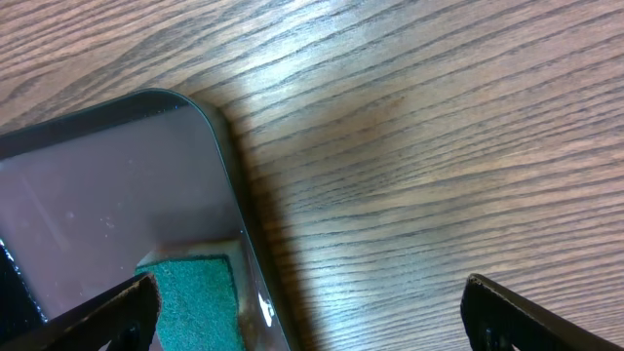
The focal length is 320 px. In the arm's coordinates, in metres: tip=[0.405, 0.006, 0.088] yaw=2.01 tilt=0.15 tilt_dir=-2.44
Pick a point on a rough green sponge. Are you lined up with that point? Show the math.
Rough green sponge: at (198, 322)
Going straight down, the gripper lands at: (316, 189)
Gap right in the image ≈ -0.065 m
Gap up in the image ≈ -0.070 m
Image right, in the arm's axes = (cos(yaw), sin(yaw)) = (cos(2.01), sin(2.01)) = (-0.425, 0.905)
Image up, in the arm's axes = (-sin(yaw), cos(yaw)) = (-0.905, -0.425)
Move = gap right × image right + gap up × image up = -0.065 × (-0.425, 0.905) + (-0.070) × (-0.905, -0.425) = (0.091, -0.029) m
Target = tip + move = (0.405, 0.006) + (0.091, -0.029) = (0.496, -0.023) m
Distance to move = √(0.091² + (-0.029)²) = 0.096 m
Lined up (within 0.02 m)? 0.096 ≥ 0.02, so no
